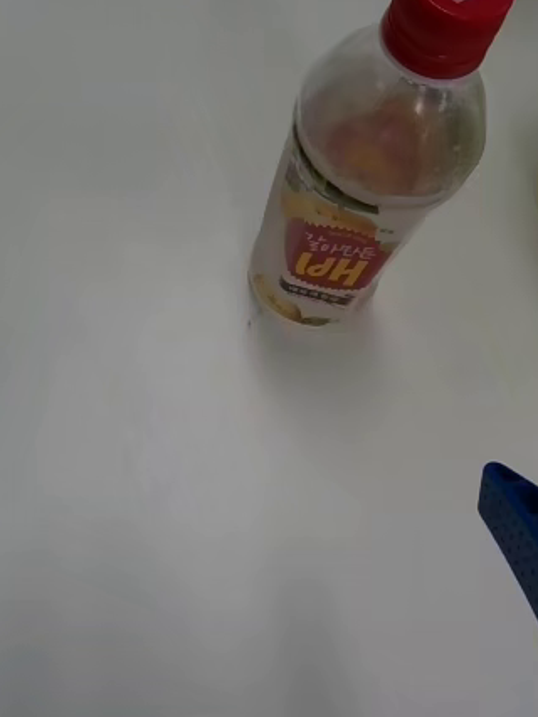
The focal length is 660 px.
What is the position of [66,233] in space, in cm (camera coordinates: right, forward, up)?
(-11.1, 35.2, 6.9)

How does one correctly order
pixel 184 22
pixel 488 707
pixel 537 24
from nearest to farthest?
pixel 488 707
pixel 184 22
pixel 537 24

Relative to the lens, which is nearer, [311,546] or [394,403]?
[311,546]

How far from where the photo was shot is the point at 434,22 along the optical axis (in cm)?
16.7

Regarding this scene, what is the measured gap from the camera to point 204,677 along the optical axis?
30.6 cm

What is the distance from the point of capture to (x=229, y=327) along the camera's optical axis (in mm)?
354

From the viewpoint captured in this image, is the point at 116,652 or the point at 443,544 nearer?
the point at 116,652

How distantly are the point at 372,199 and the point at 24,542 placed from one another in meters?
0.22

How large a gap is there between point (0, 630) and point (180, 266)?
0.20 m

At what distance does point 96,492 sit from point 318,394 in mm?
122

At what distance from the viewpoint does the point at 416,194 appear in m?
0.22

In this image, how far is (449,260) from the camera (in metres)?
0.39

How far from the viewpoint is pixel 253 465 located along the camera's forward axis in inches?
13.23

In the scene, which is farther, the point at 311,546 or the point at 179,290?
the point at 179,290

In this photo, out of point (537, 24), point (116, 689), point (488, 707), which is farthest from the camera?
point (537, 24)

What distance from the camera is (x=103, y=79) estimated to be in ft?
1.26

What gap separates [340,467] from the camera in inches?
13.49

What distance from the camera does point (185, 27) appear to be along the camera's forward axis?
407 millimetres

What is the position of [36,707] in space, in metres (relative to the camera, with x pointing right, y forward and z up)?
(-0.100, 0.289, -0.150)

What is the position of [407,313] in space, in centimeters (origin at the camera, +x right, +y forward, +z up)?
(7.7, 37.2, 2.5)

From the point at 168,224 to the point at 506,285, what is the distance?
19.7 cm

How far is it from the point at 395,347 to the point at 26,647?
0.23 meters

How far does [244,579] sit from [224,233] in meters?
0.18
